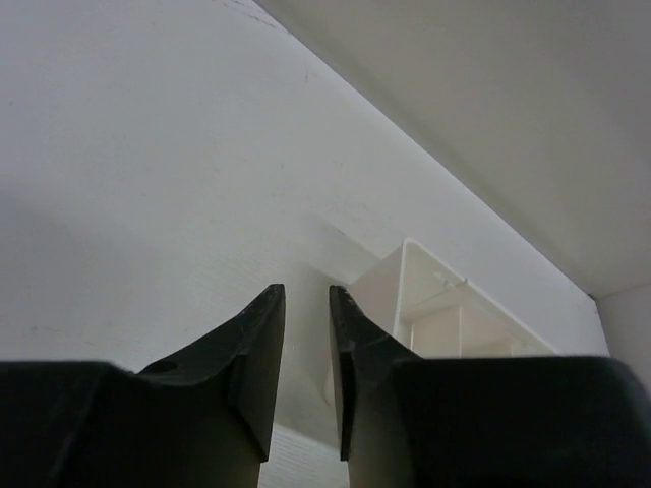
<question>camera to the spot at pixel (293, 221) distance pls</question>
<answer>40.1 cm</answer>
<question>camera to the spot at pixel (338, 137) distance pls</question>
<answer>51.1 cm</answer>
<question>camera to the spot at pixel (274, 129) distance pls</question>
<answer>44.0 cm</answer>
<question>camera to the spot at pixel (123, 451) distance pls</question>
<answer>4.2 cm</answer>
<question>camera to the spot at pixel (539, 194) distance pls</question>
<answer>73.0 cm</answer>
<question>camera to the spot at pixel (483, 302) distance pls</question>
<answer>39.1 cm</answer>
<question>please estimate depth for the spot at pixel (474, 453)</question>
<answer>3.0 cm</answer>
